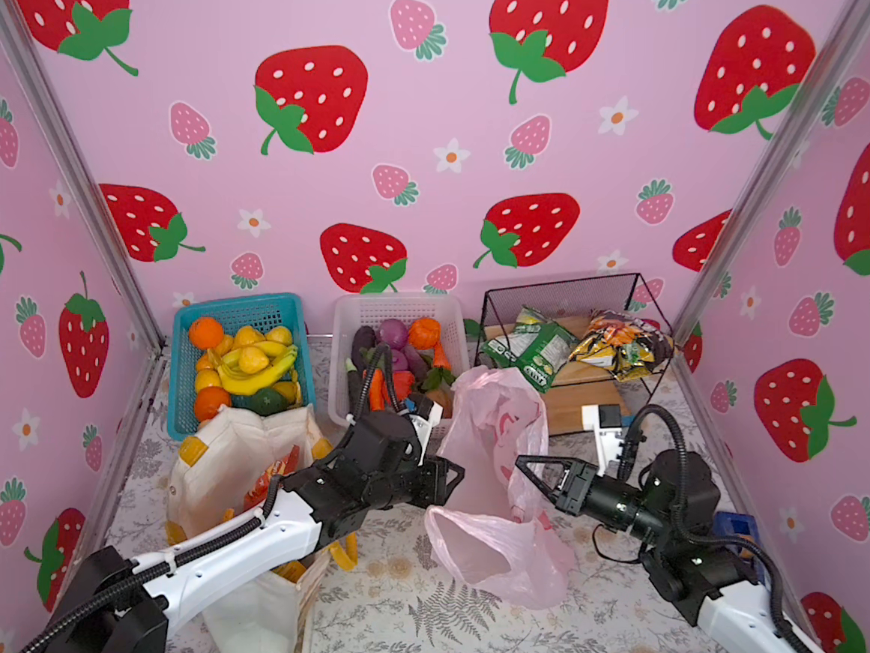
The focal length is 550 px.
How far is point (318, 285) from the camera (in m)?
1.175
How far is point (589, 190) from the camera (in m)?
1.015
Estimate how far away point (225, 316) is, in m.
1.190
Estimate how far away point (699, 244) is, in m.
1.096
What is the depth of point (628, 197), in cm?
102.5
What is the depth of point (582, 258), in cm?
112.2
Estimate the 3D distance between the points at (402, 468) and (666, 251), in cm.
79.1
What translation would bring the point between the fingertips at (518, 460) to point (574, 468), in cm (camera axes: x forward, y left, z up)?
-5.3, -5.8, -0.4
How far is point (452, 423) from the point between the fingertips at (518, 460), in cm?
10.1
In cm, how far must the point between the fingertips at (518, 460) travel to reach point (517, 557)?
14.5
